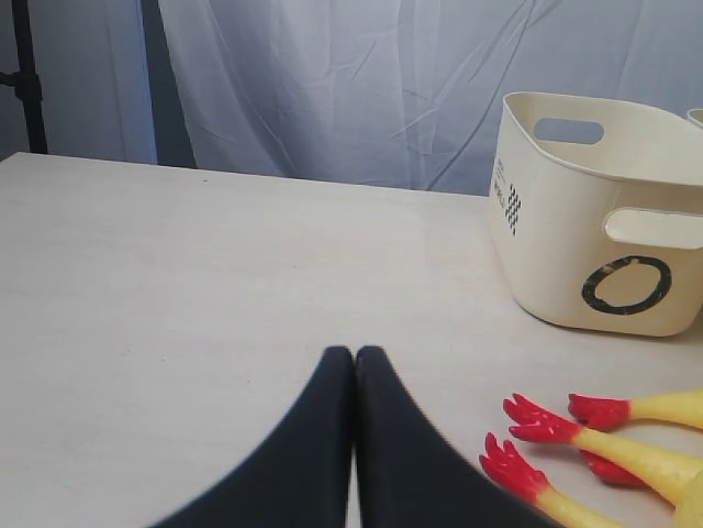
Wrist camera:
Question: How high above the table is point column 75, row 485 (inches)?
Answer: 0.0

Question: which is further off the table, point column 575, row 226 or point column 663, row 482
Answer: point column 575, row 226

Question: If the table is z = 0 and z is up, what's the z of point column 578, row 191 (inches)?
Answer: 5.1

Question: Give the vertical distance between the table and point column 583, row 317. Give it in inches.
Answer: 0.8

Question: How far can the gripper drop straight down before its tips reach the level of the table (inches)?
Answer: 7.6

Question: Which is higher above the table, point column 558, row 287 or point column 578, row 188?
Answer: point column 578, row 188

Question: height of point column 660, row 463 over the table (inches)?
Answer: 1.7

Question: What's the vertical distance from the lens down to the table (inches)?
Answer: 11.0

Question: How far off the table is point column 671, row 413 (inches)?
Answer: 0.6

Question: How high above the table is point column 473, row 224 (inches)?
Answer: 0.0

